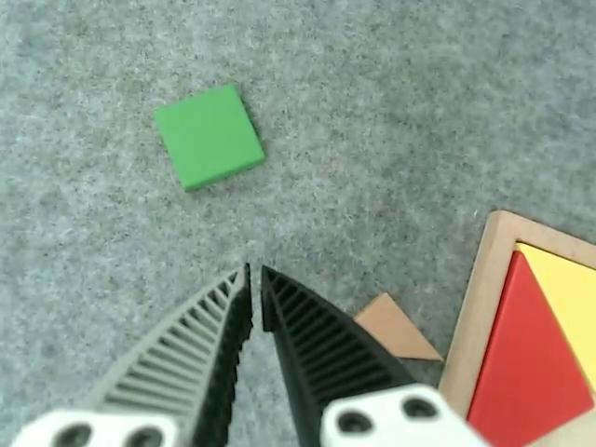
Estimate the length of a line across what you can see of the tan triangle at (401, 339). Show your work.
Real size ~ 3.0 cm
Endpoints: (368, 303), (420, 359)
Size in the image = sqrt((420 - 368)**2 + (359 - 303)**2) = 76 px
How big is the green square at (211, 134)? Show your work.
Real size ~ 3.6 cm
Endpoints: (168, 152), (250, 119)
Size in the image = sqrt((250 - 168)**2 + (152 - 119)**2) = 88 px
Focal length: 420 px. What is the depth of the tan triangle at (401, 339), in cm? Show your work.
Depth = focal length * real size / size in the image = 420 * 3.0 / 76 = 16.6 cm
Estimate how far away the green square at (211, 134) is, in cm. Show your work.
Depth = focal length * real size / size in the image = 420 * 3.6 / 88 = 17.2 cm
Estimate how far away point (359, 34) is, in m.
0.192
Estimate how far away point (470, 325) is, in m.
0.165
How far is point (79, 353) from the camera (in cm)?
16.5
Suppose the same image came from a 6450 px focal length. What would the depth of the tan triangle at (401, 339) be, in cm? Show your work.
Depth = focal length * real size / size in the image = 6450 * 3.0 / 76 = 254.6 cm
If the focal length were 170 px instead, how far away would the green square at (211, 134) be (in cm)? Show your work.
Depth = focal length * real size / size in the image = 170 * 3.6 / 88 = 7.0 cm
